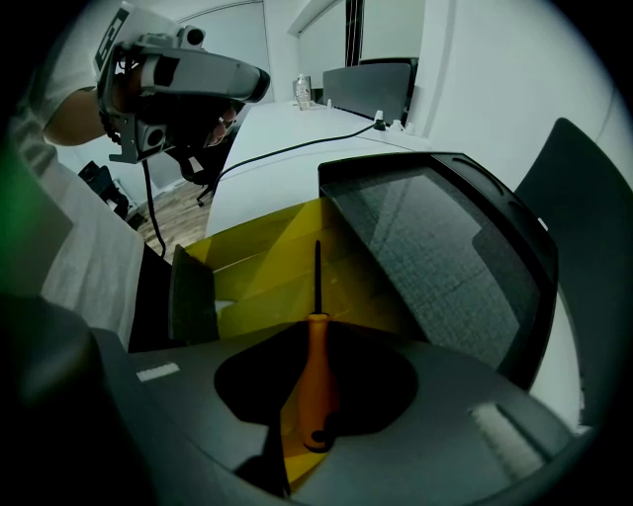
Locate the open yellow container and estimate the distance from the camera (mm). Not visible? Then just say "skip".
x=258, y=262, 150 mm
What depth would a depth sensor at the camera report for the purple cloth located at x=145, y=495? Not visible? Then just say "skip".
skip
